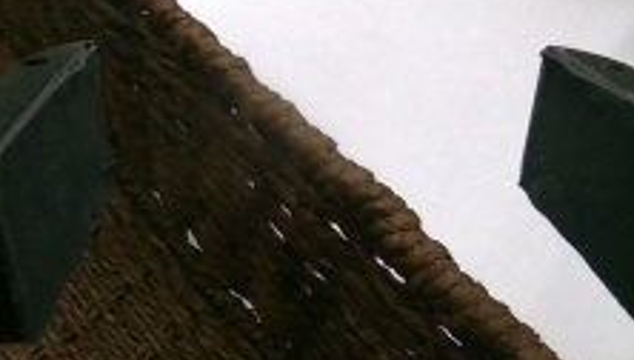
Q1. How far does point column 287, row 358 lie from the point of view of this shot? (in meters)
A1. 0.216 meters.

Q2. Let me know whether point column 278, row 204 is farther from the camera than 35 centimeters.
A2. No.

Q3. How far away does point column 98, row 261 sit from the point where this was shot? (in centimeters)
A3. 22.5 centimeters.

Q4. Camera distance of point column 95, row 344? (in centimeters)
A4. 21.1 centimeters.

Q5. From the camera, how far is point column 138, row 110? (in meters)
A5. 0.187 meters.

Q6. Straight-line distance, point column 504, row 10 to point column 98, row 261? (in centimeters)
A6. 25.1 centimeters.

